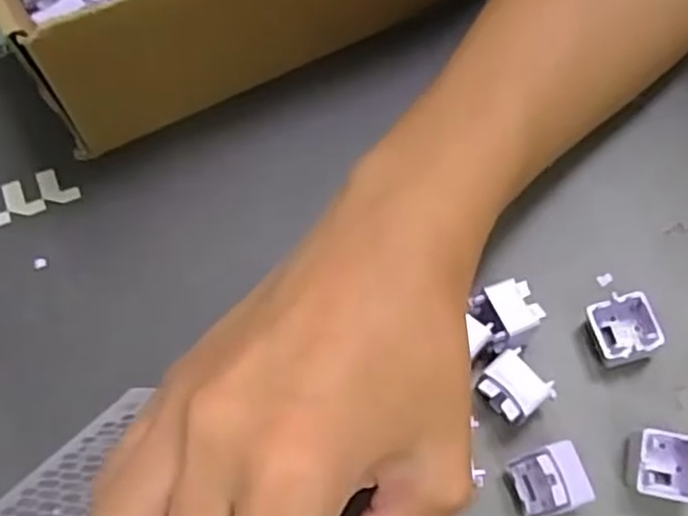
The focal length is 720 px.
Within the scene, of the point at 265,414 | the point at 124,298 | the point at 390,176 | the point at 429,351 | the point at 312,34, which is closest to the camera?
the point at 265,414

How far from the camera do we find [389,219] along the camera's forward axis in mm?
206

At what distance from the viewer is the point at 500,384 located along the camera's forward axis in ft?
0.746

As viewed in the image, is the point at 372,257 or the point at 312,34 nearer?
the point at 372,257

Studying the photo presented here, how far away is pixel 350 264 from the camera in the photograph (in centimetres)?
19.8

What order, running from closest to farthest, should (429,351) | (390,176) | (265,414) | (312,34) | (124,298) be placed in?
(265,414) → (429,351) → (390,176) → (124,298) → (312,34)

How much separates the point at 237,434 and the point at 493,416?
10.6 centimetres

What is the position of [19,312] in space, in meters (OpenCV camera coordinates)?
(-0.118, 0.020, 0.260)

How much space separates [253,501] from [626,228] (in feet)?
0.610

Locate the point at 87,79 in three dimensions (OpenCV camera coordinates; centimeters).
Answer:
(-8.9, -6.2, 25.0)

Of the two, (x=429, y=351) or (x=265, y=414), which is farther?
(x=429, y=351)

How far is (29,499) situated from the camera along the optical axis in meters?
0.231

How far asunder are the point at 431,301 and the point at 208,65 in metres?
0.142

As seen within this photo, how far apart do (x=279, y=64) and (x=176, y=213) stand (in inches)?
3.01

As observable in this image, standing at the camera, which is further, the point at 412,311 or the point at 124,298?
the point at 124,298

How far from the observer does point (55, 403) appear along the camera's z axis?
0.248m

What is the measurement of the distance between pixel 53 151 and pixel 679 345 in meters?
0.248

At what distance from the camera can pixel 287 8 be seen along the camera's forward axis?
0.273m

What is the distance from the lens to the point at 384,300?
19.1cm

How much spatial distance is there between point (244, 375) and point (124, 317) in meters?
0.103

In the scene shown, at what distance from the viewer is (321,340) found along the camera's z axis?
0.181 m

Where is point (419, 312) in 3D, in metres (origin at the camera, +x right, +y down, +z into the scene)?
(0.020, 0.015, 0.193)

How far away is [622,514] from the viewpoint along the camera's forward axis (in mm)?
228
